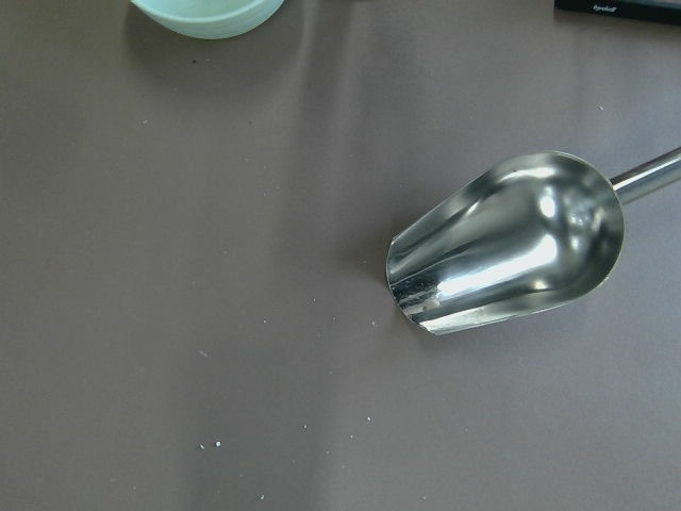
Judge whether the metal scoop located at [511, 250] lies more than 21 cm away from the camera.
Yes
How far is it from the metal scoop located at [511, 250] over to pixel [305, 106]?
17.8 cm
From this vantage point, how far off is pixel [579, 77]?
35.8 cm
